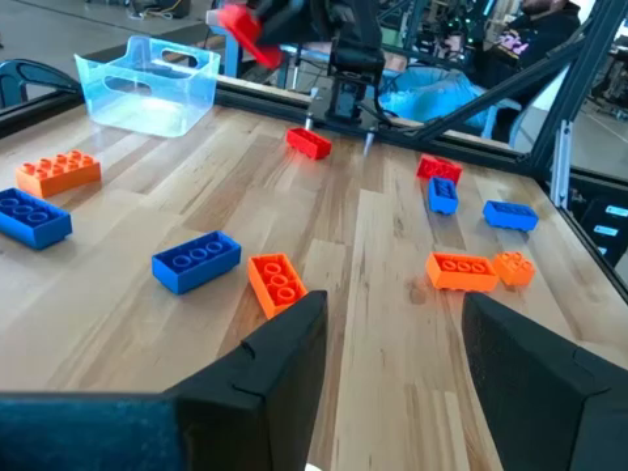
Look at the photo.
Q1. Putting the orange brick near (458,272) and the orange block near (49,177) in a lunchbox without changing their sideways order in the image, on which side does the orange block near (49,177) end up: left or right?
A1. left

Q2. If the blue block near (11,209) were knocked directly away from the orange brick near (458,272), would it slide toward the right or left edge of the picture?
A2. left

